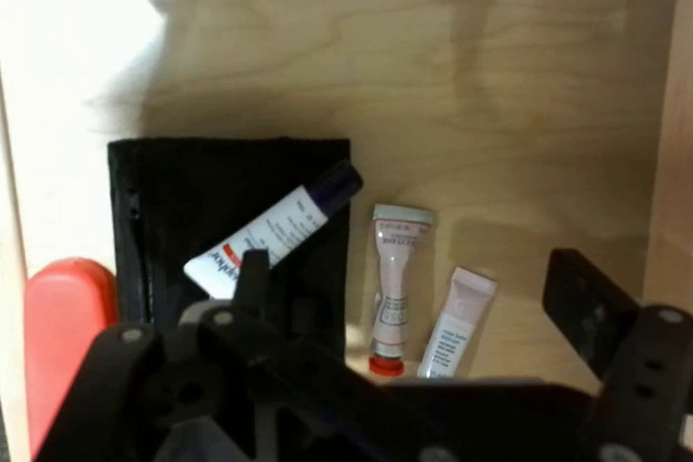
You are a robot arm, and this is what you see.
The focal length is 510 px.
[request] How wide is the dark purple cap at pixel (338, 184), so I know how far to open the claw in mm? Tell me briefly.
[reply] Roughly 22 millimetres.
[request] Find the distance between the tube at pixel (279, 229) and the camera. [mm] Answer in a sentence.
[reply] That's 214 millimetres.
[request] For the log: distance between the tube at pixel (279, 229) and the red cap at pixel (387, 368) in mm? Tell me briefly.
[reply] Roughly 87 millimetres.
